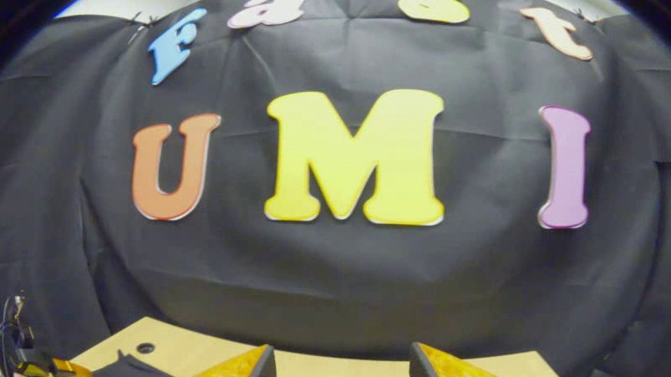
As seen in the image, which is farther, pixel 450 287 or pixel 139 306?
pixel 139 306

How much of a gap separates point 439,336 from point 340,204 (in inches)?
15.28

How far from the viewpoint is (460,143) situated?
490mm

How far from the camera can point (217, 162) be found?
0.58 metres

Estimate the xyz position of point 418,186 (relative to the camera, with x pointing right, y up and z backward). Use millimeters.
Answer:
(155, 7, -489)

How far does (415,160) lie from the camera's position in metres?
0.50

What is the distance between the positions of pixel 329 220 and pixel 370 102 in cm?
29.0

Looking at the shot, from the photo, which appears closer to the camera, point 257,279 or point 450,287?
point 450,287

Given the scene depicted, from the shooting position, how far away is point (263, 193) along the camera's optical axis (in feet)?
1.81

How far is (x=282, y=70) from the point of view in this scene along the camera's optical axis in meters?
0.58

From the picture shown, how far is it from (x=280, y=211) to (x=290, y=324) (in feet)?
0.95

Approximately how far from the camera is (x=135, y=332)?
494mm

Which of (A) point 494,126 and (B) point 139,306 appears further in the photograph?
(B) point 139,306

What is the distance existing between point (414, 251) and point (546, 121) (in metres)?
0.47

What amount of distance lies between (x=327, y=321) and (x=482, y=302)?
0.34 meters

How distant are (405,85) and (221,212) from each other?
51.3cm

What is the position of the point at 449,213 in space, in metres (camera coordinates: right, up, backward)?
(0.215, -0.047, -0.470)

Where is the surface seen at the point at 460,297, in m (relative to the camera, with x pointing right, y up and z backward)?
(0.251, -0.235, -0.449)

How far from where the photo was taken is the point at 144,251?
0.57 meters

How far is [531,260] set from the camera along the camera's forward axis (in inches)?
17.07

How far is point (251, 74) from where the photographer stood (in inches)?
23.16
